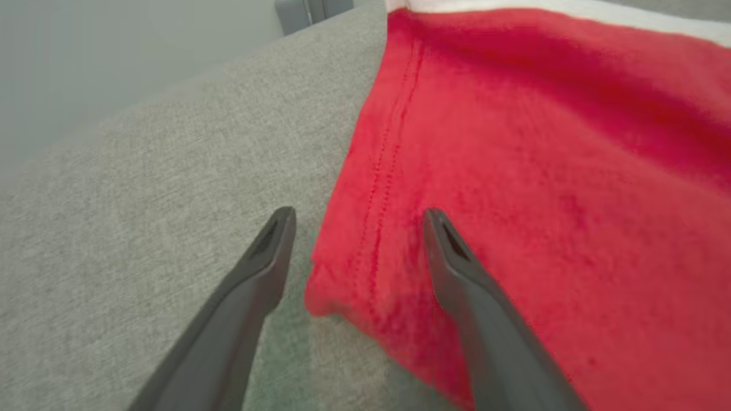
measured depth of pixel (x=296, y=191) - 13 cm
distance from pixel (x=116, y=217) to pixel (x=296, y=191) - 8 cm
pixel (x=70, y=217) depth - 13 cm
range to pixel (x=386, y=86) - 15 cm
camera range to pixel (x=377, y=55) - 16 cm
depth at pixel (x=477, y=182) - 12 cm
